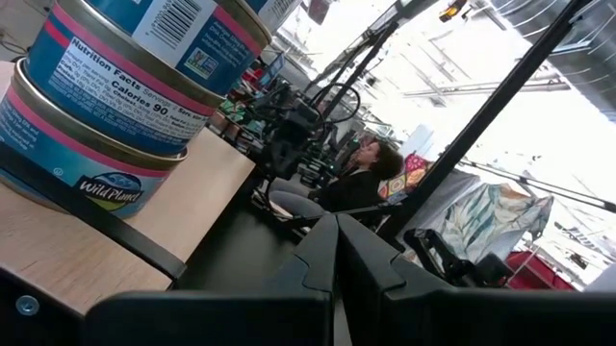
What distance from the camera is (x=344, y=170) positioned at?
223.5 cm

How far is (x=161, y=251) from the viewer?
0.115 metres

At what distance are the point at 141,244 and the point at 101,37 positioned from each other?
0.283 ft

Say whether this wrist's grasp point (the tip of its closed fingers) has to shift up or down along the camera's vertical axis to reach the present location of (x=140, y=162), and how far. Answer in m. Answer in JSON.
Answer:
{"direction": "up", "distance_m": 0.025}

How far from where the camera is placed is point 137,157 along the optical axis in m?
0.149

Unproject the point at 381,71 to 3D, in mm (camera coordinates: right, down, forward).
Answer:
(1124, -1635, 4875)

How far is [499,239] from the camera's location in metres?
2.826

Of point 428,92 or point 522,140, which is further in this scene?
point 428,92

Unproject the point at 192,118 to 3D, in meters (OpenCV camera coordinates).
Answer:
(-0.061, -0.029, 0.160)

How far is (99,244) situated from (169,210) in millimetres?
70

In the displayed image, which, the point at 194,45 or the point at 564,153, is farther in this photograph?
the point at 564,153

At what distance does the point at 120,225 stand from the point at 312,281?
0.087m

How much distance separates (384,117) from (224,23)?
502.4 cm

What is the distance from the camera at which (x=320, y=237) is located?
0.084 m

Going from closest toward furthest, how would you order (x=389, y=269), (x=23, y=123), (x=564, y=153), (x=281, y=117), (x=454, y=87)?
(x=389, y=269), (x=23, y=123), (x=281, y=117), (x=564, y=153), (x=454, y=87)

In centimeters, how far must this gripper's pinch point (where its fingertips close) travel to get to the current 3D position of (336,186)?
210.1

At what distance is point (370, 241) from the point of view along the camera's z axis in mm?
81

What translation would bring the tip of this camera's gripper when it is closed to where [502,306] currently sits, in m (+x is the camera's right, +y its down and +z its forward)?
(0.011, -0.005, -0.075)

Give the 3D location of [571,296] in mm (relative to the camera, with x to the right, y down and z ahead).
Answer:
(30, 14, 36)

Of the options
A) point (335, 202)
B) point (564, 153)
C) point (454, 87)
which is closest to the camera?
point (335, 202)

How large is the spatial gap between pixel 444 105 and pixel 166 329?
525.0 cm

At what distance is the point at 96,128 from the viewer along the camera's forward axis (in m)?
0.136

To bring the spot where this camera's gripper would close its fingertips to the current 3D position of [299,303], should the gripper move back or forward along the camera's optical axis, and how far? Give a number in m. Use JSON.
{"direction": "back", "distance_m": 0.075}

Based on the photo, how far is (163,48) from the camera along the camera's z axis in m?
0.133

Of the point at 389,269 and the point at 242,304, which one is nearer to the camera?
the point at 242,304

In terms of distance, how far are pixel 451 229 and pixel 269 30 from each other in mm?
3743

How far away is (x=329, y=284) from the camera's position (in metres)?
0.061
